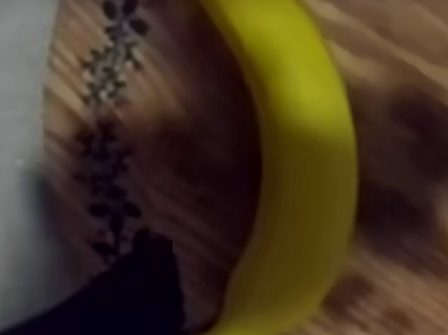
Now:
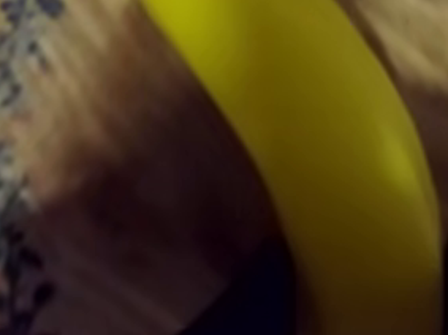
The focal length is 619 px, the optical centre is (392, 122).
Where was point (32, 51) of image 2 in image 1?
[128, 58]
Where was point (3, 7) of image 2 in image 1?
[107, 31]
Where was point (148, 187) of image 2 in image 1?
[212, 143]
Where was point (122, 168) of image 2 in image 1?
[194, 131]
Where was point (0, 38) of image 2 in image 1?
[106, 52]
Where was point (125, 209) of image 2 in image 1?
[198, 161]
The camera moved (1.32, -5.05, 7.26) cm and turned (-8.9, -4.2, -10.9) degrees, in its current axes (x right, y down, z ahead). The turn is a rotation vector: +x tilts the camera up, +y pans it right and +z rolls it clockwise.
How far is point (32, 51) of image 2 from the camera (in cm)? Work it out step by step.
In image 1: (128, 58)
Lens distortion: too large to triangulate
Estimated depth ≈ 11.8 cm
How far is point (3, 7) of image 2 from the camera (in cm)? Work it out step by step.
In image 1: (107, 31)
Lens distortion: too large to triangulate
Estimated depth ≈ 11.3 cm
